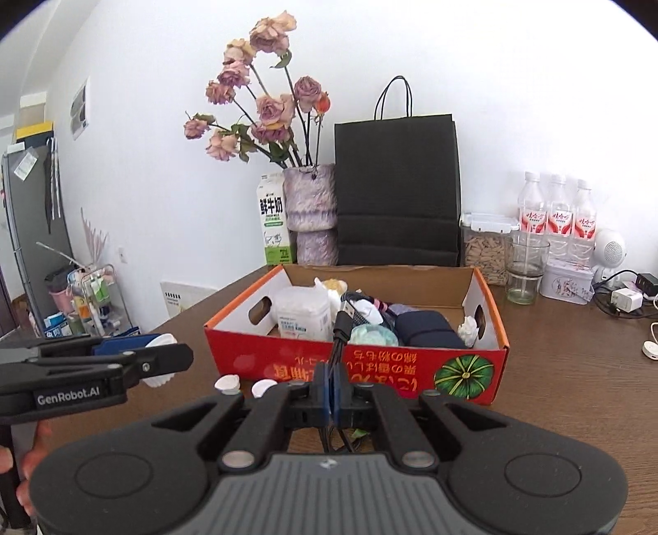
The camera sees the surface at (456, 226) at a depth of 528 millimeters.
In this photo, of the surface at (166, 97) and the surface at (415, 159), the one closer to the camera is the surface at (415, 159).
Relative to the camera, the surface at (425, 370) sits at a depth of 275 millimeters.
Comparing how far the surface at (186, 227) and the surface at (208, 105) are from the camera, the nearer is the surface at (208, 105).
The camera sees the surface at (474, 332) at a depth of 350 millimeters.
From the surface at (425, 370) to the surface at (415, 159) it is 416 millimeters.
